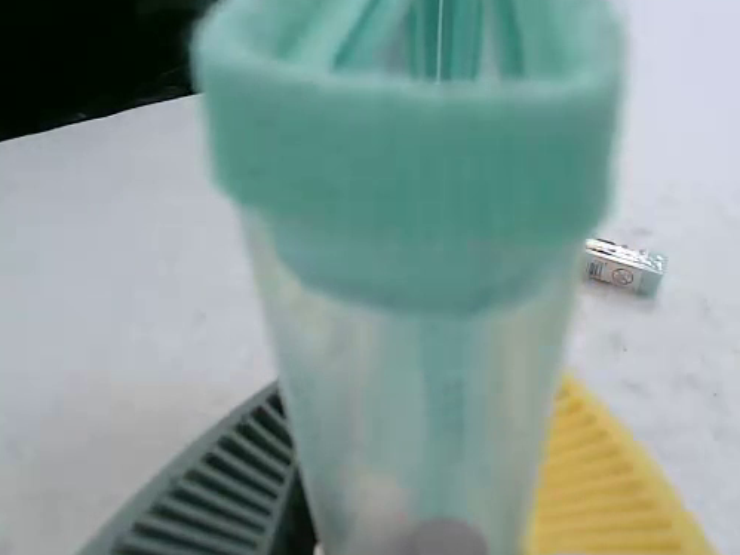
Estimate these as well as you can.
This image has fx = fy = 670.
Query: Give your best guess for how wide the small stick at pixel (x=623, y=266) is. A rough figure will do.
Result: 20 millimetres.
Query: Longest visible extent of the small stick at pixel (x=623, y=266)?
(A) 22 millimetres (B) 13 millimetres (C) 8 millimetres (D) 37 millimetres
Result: D
